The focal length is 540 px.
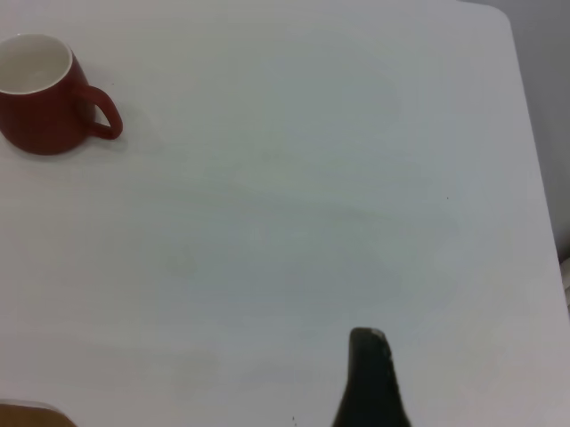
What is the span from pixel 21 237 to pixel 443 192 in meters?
0.417

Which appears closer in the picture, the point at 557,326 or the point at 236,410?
the point at 236,410

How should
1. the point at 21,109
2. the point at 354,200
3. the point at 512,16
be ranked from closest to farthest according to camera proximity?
the point at 21,109, the point at 354,200, the point at 512,16

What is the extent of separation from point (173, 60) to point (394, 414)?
1.979 ft

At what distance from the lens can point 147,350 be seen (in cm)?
46.2

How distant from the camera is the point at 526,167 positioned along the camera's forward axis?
23.41 inches

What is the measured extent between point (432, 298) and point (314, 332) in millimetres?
117

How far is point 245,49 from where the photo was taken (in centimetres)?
65.3

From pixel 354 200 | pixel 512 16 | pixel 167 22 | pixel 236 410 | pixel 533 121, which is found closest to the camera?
pixel 236 410

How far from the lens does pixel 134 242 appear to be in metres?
0.513

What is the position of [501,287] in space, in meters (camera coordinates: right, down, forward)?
(0.211, 0.066, 0.519)

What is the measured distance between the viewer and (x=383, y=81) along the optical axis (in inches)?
25.37

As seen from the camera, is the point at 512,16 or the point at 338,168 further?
the point at 512,16

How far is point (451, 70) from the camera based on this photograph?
2.172 ft

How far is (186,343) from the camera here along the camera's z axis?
468mm

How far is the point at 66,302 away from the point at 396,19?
522mm

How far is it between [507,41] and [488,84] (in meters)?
0.086

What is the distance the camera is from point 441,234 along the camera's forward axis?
21.41 inches

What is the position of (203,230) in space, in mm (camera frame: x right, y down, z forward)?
(-74, 12, 524)

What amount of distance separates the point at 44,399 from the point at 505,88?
589mm

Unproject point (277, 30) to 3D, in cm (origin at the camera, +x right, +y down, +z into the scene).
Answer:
(-0.3, -23.2, 67.4)

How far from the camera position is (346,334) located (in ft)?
1.586

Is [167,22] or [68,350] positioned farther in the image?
[167,22]
